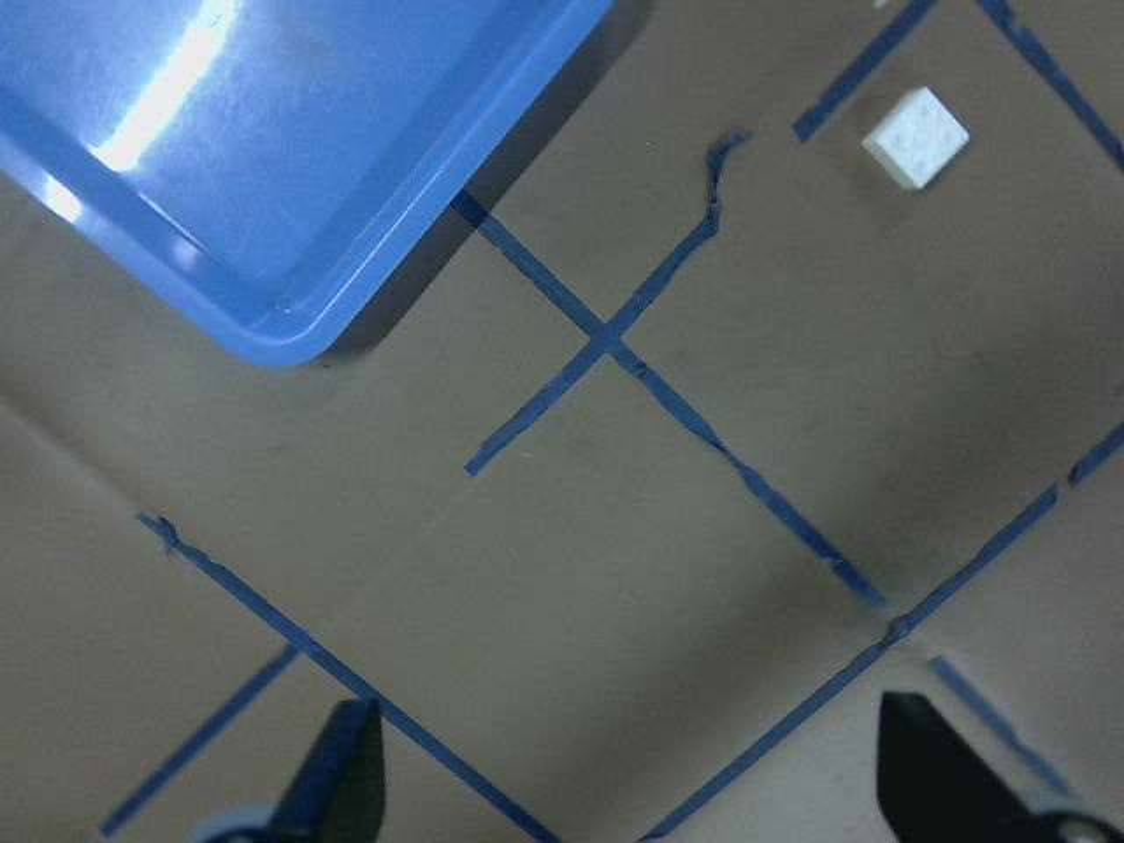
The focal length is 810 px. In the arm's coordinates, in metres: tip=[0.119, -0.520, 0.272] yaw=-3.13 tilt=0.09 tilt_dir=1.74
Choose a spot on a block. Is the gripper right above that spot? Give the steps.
Block: pixel (919, 136)
Spot straight below the gripper: (581, 435)
Error right in the image ~ 0.158 m
Error up in the image ~ 0.146 m
Image right, in the arm's axes = (cos(yaw), sin(yaw)) = (cos(-3.13), sin(-3.13)) = (-1.000, -0.012)
Image up, in the arm's axes = (-sin(yaw), cos(yaw)) = (0.012, -1.000)
Move = error right * image right + error up * image up = 0.158 * (-1.000, -0.012) + 0.146 * (0.012, -1.000) = (-0.156, -0.148) m
Target = tip + move = (0.119, -0.520) + (-0.156, -0.148) = (-0.037, -0.668) m
Distance to move = sqrt((-0.156)**2 + (-0.148)**2) = 0.215 m
Lined up (within 0.02 m)? 0.215 >= 0.02, so no
